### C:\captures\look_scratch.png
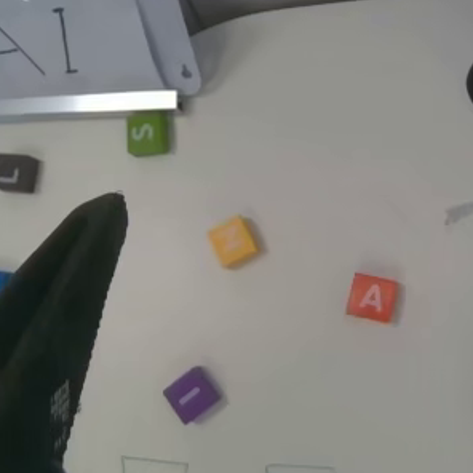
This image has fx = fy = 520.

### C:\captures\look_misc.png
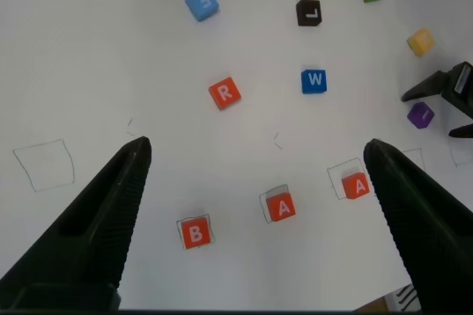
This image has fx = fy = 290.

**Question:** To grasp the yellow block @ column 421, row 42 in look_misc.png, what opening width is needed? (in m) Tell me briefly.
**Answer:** I'd put it at 0.037 meters.

